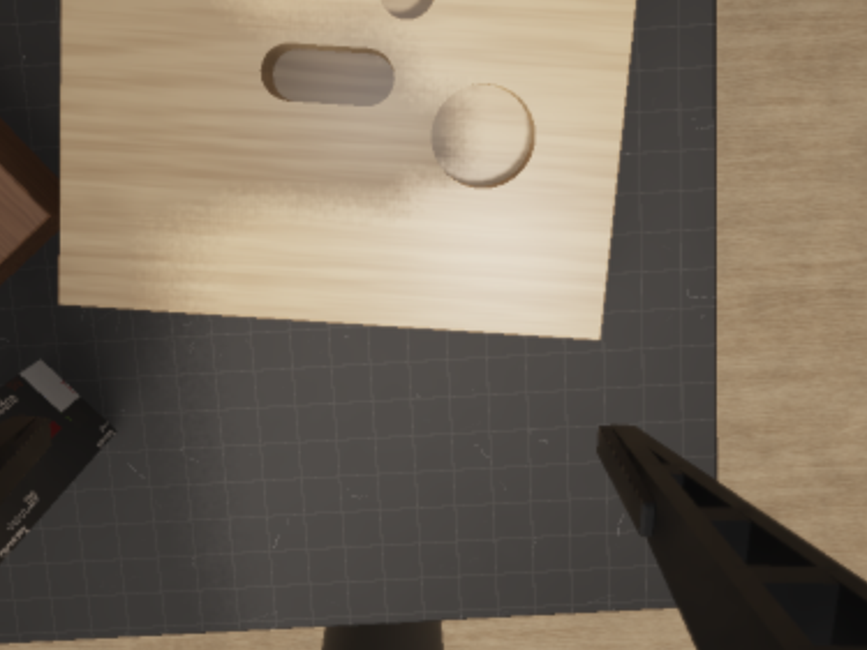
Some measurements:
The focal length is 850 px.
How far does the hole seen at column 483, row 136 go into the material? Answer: Approx. 12 mm
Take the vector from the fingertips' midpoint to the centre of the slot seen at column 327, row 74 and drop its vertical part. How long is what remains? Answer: Approx. 71 mm
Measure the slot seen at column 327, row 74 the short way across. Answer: Approx. 21 mm
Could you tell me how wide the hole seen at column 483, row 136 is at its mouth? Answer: Approx. 39 mm
